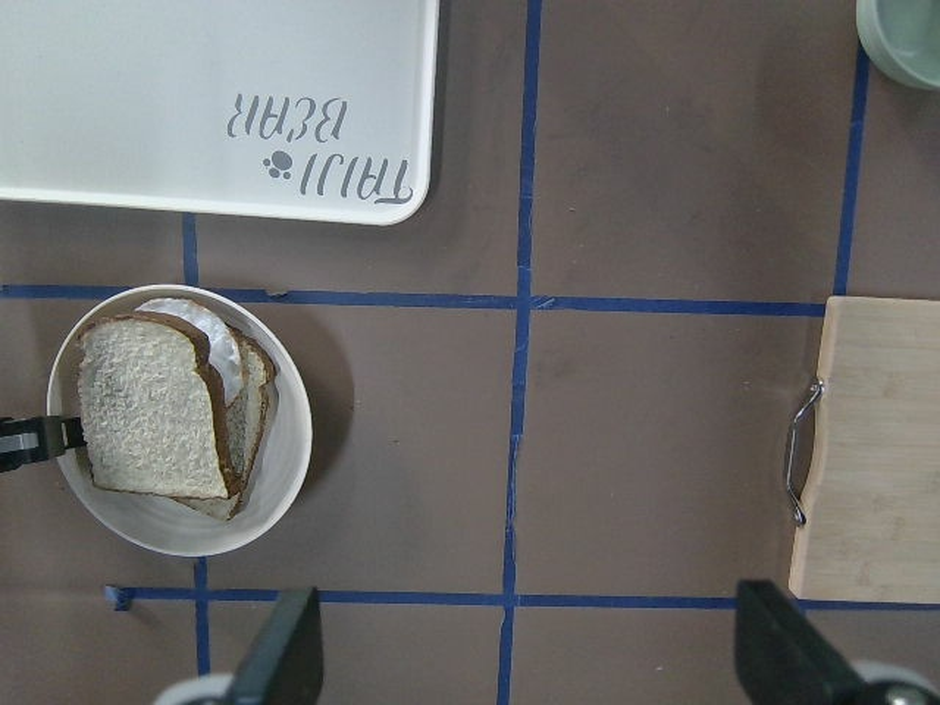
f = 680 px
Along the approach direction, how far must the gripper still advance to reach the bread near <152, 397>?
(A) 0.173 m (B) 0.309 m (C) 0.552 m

B

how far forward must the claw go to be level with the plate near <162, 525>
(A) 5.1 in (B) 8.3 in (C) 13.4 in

C

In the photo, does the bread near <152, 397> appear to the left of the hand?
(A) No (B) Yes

B

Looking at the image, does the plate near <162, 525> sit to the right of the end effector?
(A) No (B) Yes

A

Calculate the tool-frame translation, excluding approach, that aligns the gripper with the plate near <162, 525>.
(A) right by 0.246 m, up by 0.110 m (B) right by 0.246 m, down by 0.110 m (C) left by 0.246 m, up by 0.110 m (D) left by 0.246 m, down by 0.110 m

D

